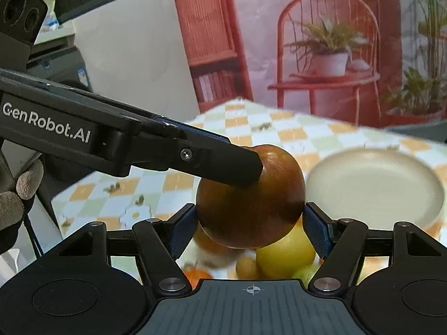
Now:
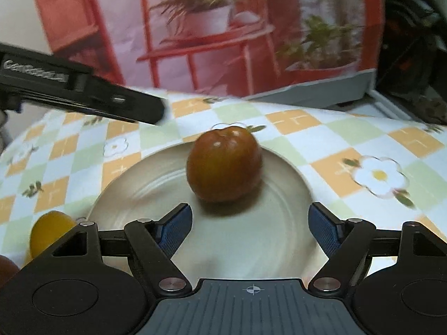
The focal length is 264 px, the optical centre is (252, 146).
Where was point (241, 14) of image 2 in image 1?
[356, 62]
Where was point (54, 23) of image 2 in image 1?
[196, 41]
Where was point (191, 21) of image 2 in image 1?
[316, 62]
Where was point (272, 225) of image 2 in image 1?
[418, 195]
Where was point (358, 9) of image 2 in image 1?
[446, 64]
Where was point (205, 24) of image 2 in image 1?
[327, 66]
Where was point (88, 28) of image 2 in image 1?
[229, 52]
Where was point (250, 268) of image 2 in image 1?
[410, 214]
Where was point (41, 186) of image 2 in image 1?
hidden
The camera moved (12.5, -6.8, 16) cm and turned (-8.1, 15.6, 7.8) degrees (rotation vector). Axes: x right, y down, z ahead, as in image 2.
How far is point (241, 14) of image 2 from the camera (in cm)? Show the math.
In image 1: (356, 62)
Lens distortion: too large to triangulate
Depth by eye ≈ 77.3 cm
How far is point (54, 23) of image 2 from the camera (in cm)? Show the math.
In image 1: (196, 41)
Lens distortion: too large to triangulate
Depth by eye ≈ 56.3 cm
